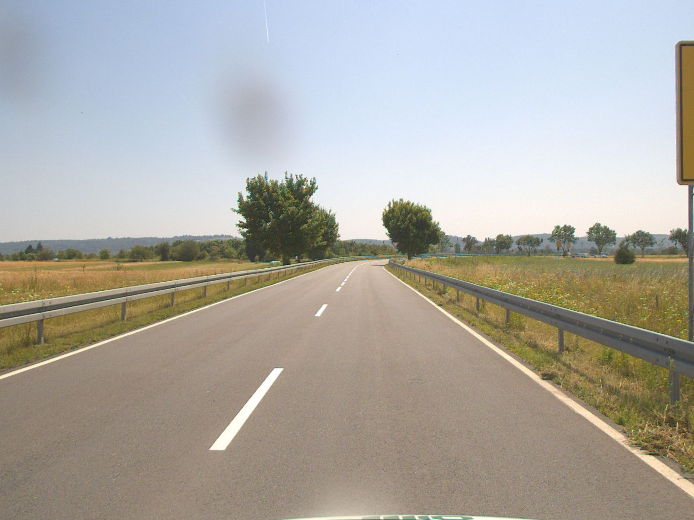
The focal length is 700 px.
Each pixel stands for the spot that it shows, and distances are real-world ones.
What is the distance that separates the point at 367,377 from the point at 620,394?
9.90 feet

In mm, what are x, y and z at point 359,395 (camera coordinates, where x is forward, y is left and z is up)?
(7670, -138, -1413)

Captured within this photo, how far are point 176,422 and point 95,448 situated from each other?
922 mm

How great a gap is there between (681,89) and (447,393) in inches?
191

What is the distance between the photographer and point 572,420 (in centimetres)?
648

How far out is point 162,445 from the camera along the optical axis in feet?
18.8

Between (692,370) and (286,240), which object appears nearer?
(692,370)

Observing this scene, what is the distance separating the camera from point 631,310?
1432 centimetres

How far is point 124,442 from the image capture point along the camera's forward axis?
5867 mm

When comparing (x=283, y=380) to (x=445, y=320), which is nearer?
(x=283, y=380)

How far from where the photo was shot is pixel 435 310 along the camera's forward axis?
1925 centimetres

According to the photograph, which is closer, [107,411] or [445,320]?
[107,411]

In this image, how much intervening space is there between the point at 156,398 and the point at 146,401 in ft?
0.58

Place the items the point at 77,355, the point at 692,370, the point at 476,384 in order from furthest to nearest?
1. the point at 77,355
2. the point at 476,384
3. the point at 692,370

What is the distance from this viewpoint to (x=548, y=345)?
11149 mm

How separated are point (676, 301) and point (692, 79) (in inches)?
166

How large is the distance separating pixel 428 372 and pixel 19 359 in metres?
5.77

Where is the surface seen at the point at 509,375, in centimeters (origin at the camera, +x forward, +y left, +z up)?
(886, -208, -141)

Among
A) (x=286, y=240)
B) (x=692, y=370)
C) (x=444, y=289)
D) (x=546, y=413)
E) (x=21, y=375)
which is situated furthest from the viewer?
(x=286, y=240)

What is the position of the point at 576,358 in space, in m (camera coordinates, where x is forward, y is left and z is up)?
(9.99, -3.32, -1.36)

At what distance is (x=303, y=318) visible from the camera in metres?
16.6

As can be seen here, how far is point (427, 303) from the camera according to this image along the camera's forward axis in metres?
21.7

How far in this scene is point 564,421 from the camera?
6.41 metres
